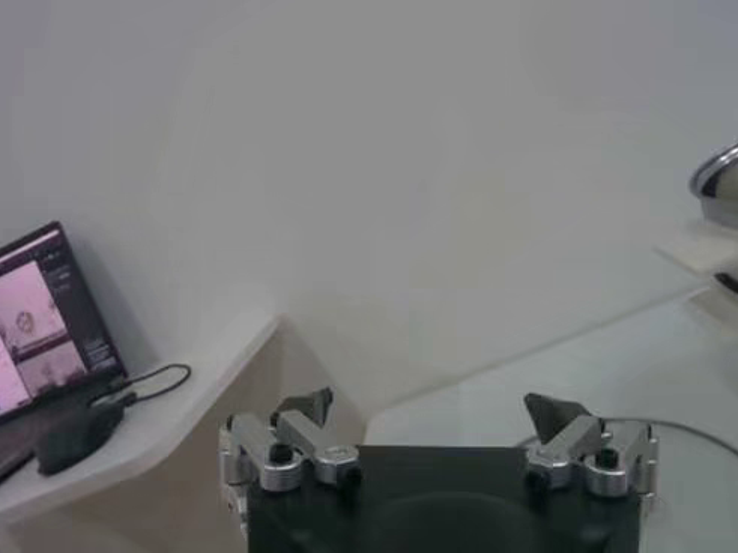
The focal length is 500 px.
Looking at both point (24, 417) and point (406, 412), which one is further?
point (24, 417)

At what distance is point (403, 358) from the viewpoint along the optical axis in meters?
0.746

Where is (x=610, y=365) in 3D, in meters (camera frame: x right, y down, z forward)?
(0.293, 0.108, 0.573)

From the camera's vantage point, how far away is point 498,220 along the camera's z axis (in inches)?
26.19

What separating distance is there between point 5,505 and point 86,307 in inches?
13.69

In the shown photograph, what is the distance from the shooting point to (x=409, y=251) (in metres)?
0.700

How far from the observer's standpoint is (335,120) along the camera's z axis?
2.200 feet

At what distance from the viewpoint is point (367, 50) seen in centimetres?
63.8

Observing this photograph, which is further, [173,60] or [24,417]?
[24,417]

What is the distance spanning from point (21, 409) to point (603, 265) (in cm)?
91.8

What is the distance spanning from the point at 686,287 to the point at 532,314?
21.0 centimetres

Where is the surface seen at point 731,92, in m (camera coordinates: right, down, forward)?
(0.445, -0.227, 0.567)

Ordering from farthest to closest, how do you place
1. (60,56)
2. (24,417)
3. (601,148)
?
(24,417)
(60,56)
(601,148)

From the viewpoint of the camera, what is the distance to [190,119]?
2.322 feet

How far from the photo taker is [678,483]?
38.6 centimetres

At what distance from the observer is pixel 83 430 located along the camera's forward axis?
1.690 feet

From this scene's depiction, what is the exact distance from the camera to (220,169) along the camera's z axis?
0.719 m

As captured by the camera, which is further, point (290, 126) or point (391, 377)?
point (391, 377)

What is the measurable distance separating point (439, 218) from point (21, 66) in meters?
0.623

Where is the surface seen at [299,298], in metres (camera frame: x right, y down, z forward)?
(-0.101, 0.033, 0.751)

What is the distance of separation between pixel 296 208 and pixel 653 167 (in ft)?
1.582

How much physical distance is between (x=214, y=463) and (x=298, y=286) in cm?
35.2

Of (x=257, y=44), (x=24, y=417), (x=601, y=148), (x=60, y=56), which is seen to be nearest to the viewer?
(x=601, y=148)
